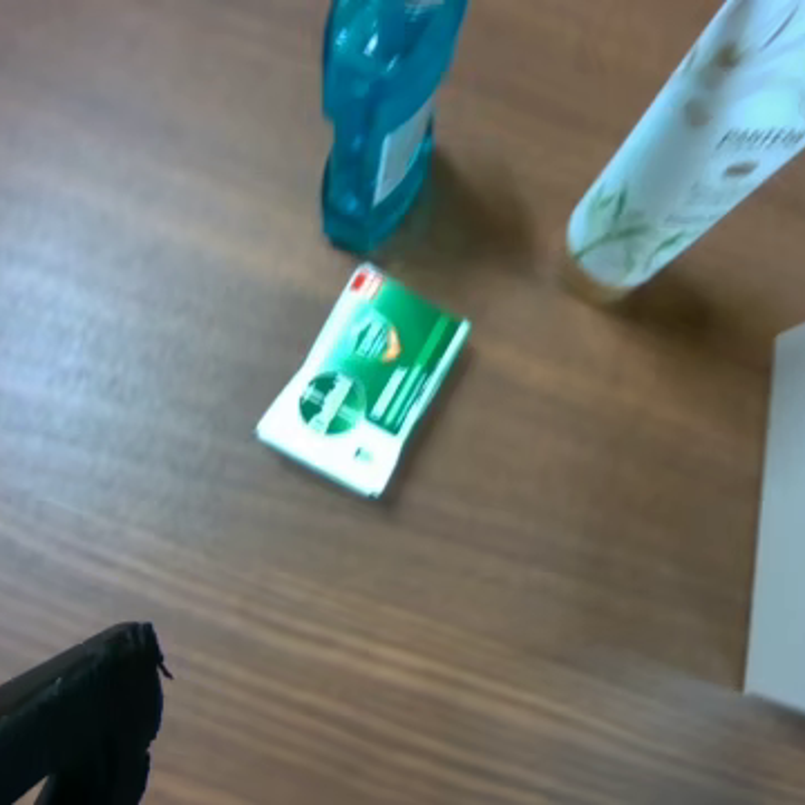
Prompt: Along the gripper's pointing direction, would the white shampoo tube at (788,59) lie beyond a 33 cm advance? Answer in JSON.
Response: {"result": false}

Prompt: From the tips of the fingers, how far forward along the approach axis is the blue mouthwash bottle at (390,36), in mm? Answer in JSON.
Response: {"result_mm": 176}

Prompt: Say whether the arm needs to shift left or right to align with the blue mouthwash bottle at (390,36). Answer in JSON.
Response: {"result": "left"}

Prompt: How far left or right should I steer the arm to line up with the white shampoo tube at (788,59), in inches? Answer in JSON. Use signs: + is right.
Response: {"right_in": 3.2}

